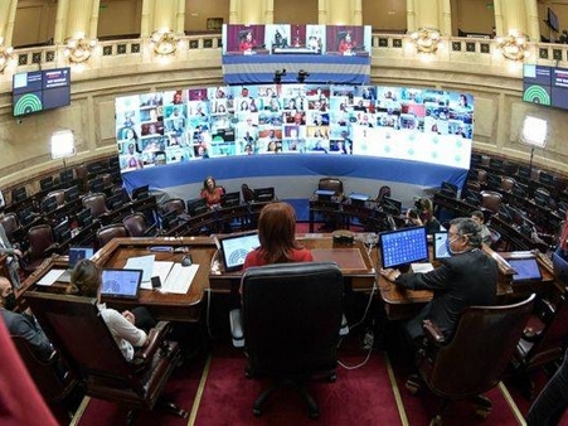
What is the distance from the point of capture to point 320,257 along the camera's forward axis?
428cm

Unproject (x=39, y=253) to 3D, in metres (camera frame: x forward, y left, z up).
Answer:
(7.03, 3.18, -0.53)

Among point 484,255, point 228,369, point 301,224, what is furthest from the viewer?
point 301,224

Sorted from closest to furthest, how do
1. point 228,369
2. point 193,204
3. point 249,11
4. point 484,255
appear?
point 484,255, point 228,369, point 193,204, point 249,11

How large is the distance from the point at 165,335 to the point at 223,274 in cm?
62

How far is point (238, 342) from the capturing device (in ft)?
10.9

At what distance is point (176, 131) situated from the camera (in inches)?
417

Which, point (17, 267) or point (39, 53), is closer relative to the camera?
point (17, 267)

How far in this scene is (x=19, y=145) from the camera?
37.7ft

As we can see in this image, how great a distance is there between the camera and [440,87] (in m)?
13.5

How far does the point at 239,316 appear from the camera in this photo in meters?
3.51

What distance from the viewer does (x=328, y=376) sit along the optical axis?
3462mm

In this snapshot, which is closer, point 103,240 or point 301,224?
point 103,240

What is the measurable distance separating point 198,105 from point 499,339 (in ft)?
28.8

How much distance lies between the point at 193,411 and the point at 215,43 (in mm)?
12442

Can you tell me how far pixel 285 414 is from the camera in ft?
11.0

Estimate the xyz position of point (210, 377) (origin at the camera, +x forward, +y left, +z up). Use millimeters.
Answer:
(3767, 515, -1163)

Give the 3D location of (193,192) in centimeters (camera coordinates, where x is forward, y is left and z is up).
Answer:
(1100, 187, 43)

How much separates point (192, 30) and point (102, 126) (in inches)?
293

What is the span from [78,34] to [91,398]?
1162cm

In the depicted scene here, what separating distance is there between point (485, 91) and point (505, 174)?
268cm

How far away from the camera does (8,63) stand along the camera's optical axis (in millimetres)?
11116

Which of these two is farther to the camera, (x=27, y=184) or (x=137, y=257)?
(x=27, y=184)
